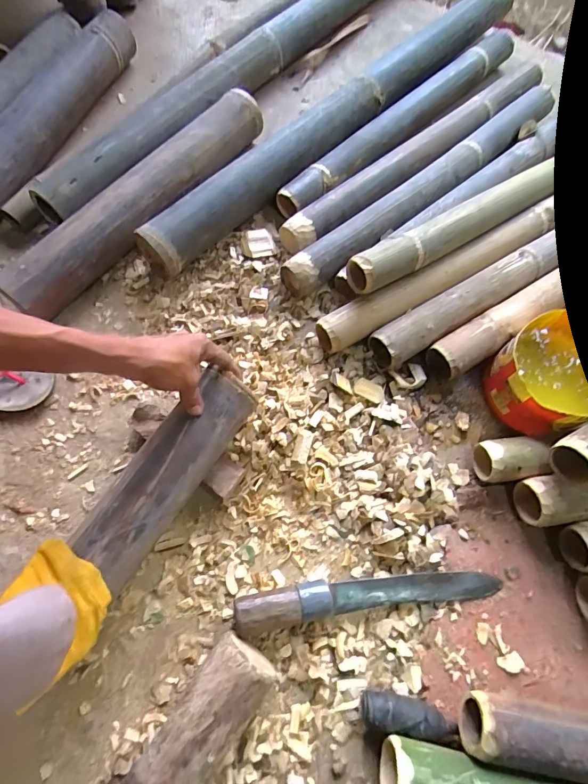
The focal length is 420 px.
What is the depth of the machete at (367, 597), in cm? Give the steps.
Endpoints: (232, 624), (497, 578)
True size ≈ 31.4 cm
Apparent size = √((497 - 232)² + (624 - 578)²) = 269 px
Depth = focal length × true size / apparent size = 420 × 31.4 / 269 = 49.0 cm
